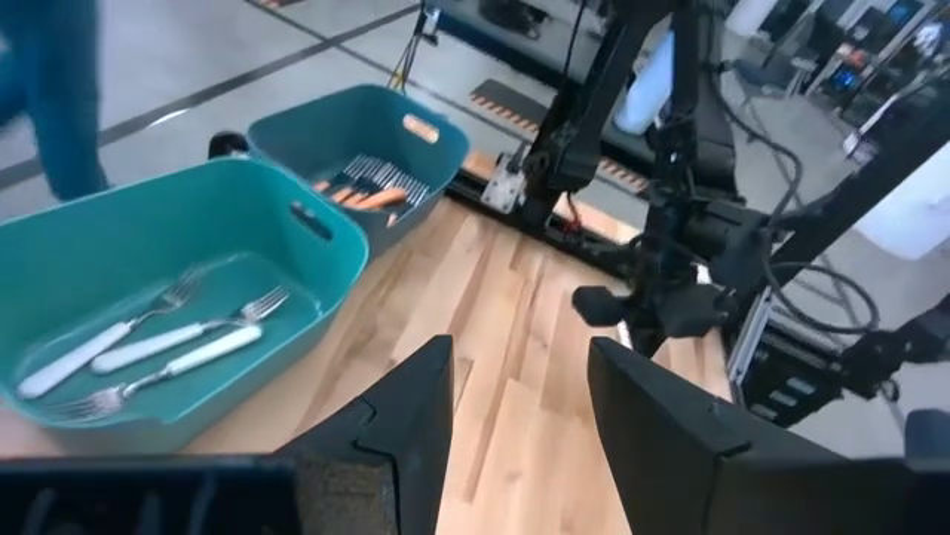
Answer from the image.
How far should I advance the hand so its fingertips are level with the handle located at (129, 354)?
Approximately 10.5 inches

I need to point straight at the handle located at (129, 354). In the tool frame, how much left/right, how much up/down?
12.4 inches left, 6.0 inches down

